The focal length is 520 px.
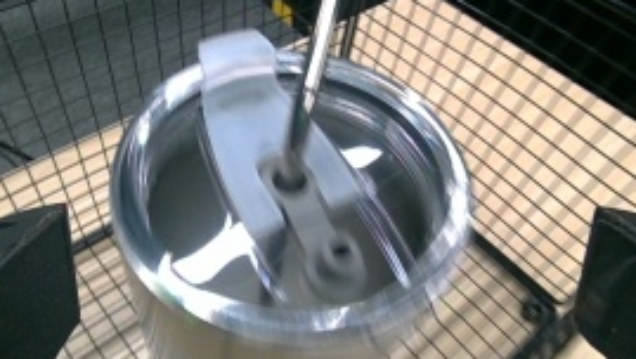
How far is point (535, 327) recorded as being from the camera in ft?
1.028

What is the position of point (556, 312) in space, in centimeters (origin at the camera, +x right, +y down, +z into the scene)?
(14.3, 8.0, 31.6)

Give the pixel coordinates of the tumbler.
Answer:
[287, 268]

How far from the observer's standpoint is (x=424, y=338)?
11.82 inches

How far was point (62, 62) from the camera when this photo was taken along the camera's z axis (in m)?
1.281

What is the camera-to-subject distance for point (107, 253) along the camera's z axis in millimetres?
310

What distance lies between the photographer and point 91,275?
0.982 ft

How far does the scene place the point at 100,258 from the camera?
0.306 m

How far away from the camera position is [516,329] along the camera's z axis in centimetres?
31.2

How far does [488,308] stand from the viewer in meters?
0.318

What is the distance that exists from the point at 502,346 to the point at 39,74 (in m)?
1.294

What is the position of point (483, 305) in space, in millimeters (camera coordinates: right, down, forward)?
(100, 78, 319)

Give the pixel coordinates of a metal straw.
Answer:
(322, 29)
